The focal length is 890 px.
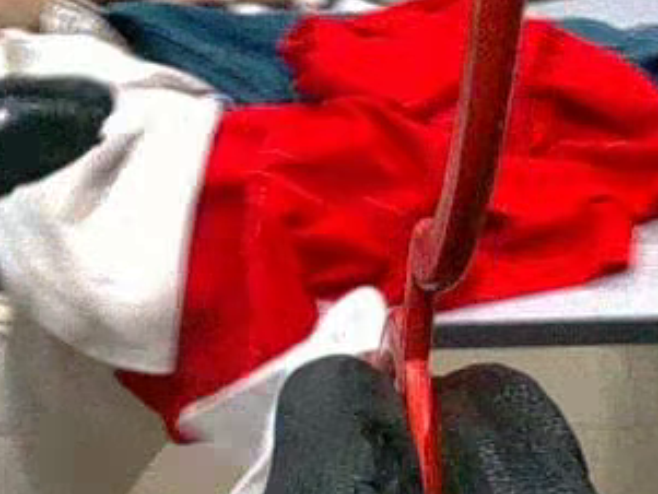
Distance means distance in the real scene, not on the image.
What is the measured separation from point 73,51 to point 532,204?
0.27 meters

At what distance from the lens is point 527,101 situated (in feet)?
1.75

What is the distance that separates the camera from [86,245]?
0.45 m

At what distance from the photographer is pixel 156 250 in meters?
0.46

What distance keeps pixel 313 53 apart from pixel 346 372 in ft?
1.60

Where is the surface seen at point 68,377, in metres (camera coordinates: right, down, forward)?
(-0.153, 0.077, 0.515)

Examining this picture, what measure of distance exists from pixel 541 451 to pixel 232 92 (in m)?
0.52

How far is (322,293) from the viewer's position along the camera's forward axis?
1.523ft

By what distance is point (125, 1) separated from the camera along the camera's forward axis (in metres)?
0.64

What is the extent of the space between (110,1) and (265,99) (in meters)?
0.15

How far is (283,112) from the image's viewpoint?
517mm

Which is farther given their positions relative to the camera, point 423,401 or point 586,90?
point 586,90

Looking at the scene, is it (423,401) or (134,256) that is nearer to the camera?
(423,401)

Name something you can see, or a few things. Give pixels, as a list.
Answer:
- red hanger [471, 191]

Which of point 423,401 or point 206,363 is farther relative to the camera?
point 206,363

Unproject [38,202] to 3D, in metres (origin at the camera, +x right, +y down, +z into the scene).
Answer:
(-0.147, -0.022, 0.451)

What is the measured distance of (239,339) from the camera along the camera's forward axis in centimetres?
45.2

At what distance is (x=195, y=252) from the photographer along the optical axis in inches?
18.13
